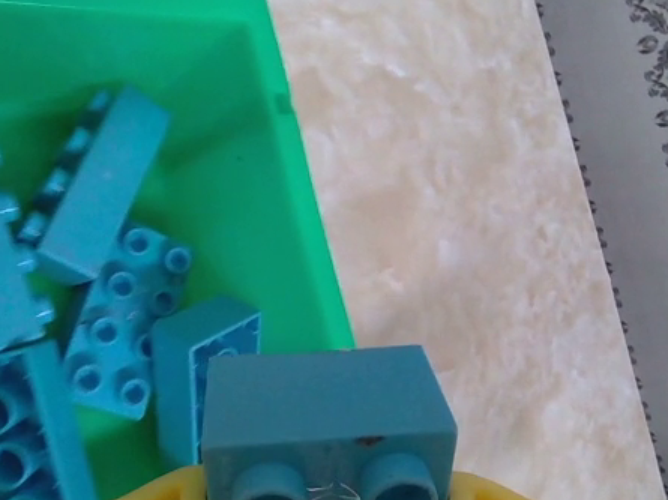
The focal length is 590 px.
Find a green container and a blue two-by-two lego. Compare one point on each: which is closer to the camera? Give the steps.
Green container: at (303, 225), depth ≈ 18.2 cm
Blue two-by-two lego: at (326, 422), depth ≈ 7.8 cm
Compare the depths: 7.8 < 18.2
Closer: blue two-by-two lego
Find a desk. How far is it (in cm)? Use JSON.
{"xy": [455, 152], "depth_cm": 36.1}
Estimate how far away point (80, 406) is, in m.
0.202
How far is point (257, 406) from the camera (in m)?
0.081
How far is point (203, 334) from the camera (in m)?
0.186
